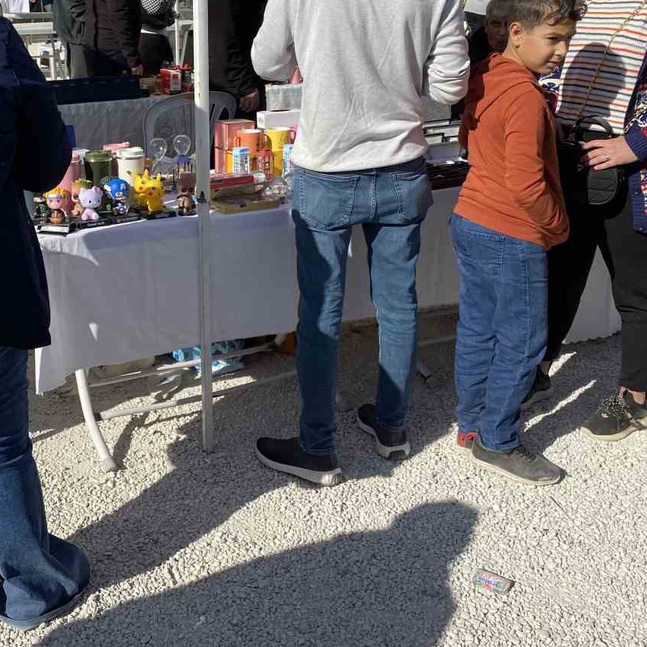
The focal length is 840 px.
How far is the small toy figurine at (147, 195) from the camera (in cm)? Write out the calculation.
Edge pixels: (146, 170), (146, 214)
True size ≈ 14.2 cm
Size in pixels = 214 − 170 = 44 px
Distance from the camera = focal length × true size ÷ size in pixels = 840 × 14.2 ÷ 44 = 271.1 cm
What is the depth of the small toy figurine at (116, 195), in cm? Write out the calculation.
Edge pixels: (116, 177), (116, 214)
True size ≈ 12.0 cm
Size in pixels = 214 − 177 = 37 px
Distance from the camera = focal length × true size ÷ size in pixels = 840 × 12.0 ÷ 37 = 272.4 cm
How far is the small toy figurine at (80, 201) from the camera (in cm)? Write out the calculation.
Edge pixels: (80, 178), (84, 221)
True size ≈ 13.7 cm
Size in pixels = √((84 − 80)² + (221 − 178)²) = 43 px
Distance from the camera = focal length × true size ÷ size in pixels = 840 × 13.7 ÷ 43 = 267.6 cm
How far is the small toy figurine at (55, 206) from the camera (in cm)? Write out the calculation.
Edge pixels: (59, 186), (59, 225)
True size ≈ 12.1 cm
Size in pixels = 225 − 186 = 39 px
Distance from the camera = focal length × true size ÷ size in pixels = 840 × 12.1 ÷ 39 = 260.6 cm
